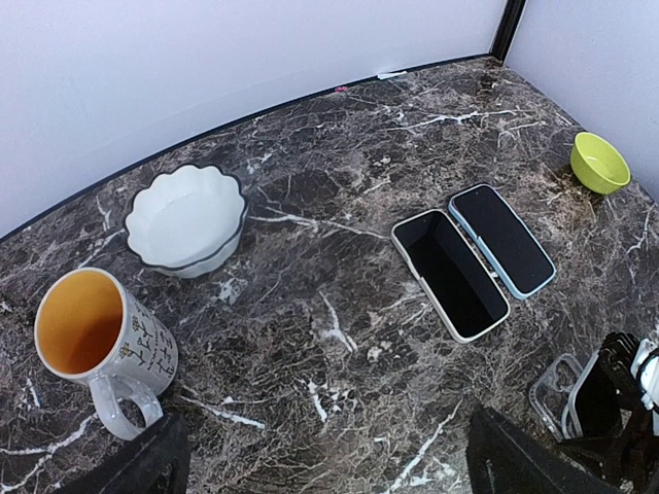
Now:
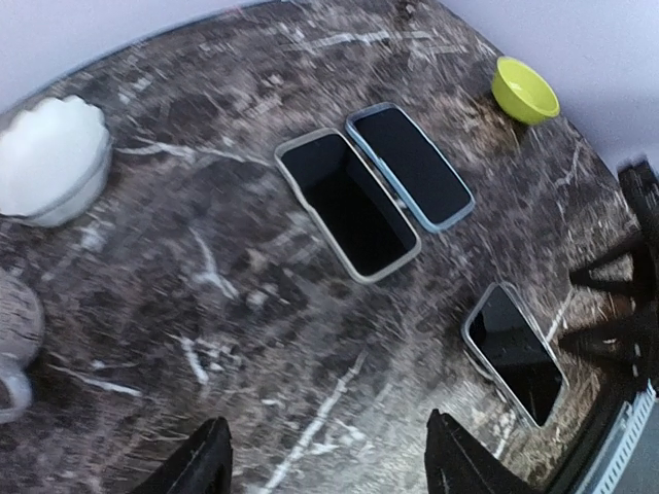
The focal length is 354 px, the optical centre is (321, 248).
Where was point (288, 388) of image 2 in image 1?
[396, 429]
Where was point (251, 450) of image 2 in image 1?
[359, 479]
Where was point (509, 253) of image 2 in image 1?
[584, 317]
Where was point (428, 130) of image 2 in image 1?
[516, 206]
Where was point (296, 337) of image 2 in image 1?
[405, 386]
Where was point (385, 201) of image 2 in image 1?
[481, 272]
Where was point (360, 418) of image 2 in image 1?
[453, 457]
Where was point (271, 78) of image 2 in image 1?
[380, 158]
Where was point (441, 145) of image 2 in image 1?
[527, 220]
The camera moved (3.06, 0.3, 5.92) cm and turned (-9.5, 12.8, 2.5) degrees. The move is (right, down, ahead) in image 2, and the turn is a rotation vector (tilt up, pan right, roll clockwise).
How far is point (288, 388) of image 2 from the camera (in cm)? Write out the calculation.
In image 1: (396, 429)
Lens distortion: too large to triangulate
Depth by eye ≈ 25.8 cm
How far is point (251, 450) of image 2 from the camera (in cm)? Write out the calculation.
In image 1: (359, 479)
Lens distortion: too large to triangulate
Depth by eye ≈ 23.4 cm
